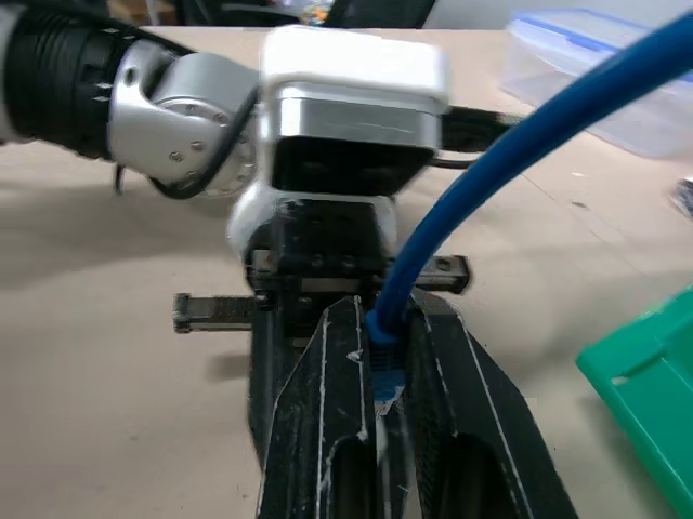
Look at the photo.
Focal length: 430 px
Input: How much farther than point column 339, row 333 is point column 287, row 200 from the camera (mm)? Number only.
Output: 54
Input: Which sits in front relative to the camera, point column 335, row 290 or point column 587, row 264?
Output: point column 335, row 290
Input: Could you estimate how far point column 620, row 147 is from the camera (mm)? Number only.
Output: 342
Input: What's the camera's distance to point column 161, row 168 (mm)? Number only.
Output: 178
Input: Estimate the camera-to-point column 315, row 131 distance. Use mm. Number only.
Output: 93
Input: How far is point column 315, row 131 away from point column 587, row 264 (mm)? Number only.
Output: 197
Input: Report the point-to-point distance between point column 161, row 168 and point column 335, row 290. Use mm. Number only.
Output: 102
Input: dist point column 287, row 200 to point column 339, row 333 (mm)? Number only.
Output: 64
